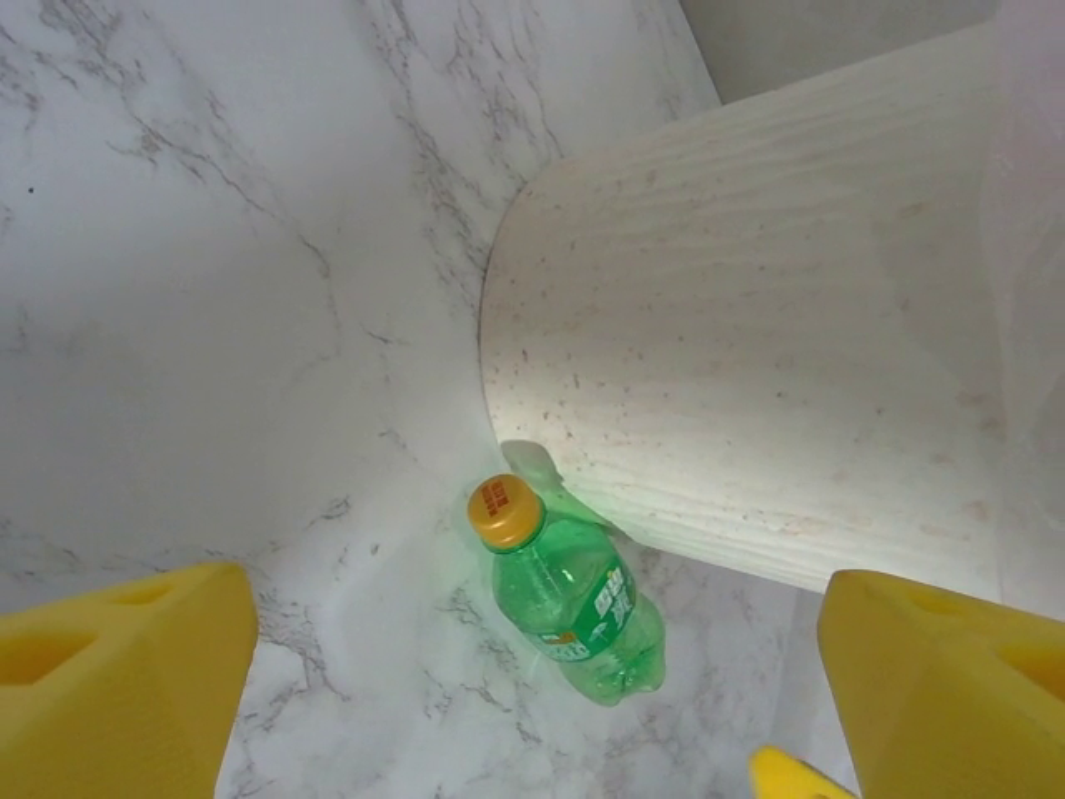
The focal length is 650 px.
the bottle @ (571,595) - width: 6 centimetres
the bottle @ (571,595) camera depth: 29 centimetres
